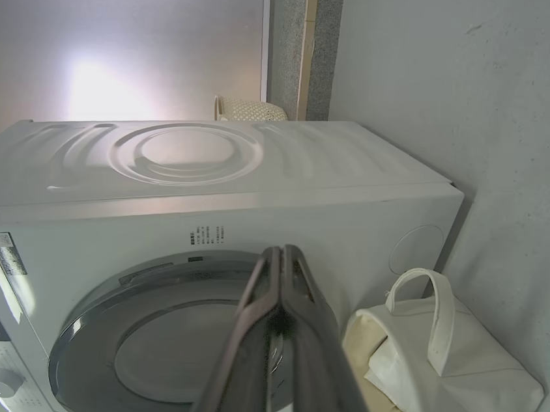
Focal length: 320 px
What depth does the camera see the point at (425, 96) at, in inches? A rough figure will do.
26
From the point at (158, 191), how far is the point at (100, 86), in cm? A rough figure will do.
94
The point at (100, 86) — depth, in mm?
1163
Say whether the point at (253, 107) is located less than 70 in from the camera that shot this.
yes
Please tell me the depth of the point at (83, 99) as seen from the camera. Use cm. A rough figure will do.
117
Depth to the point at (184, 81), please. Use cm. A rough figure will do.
123
